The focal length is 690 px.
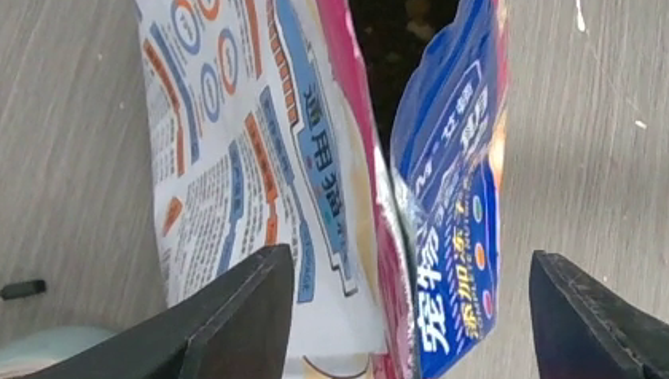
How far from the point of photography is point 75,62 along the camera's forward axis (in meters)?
0.461

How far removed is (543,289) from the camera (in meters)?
0.126

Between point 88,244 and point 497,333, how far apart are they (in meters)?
0.258

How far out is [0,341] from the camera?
16.84 inches

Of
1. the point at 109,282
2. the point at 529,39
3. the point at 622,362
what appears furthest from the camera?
the point at 529,39

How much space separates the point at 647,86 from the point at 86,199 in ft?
1.246

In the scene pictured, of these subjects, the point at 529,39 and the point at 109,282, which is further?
the point at 529,39

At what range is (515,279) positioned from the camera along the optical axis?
17.16 inches

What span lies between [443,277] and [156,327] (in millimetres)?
147

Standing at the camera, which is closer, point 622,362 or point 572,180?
point 622,362

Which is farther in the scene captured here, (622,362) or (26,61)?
(26,61)

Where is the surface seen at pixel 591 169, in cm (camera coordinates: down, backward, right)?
(-1.3, -44.9, 17.5)

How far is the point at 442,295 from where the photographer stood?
0.755 feet

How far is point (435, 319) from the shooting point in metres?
0.224

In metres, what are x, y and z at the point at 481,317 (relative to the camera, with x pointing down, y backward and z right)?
(0.050, -0.262, 0.057)

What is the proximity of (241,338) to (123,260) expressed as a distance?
346mm

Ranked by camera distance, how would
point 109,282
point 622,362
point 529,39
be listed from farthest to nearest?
point 529,39 → point 109,282 → point 622,362

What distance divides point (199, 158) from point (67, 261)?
0.595ft

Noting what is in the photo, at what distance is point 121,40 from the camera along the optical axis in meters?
0.464

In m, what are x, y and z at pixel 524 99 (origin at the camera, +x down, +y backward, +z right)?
(-0.061, -0.458, 0.131)

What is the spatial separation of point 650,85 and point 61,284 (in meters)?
0.407

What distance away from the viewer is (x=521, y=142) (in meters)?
0.453

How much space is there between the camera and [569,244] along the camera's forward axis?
0.440m
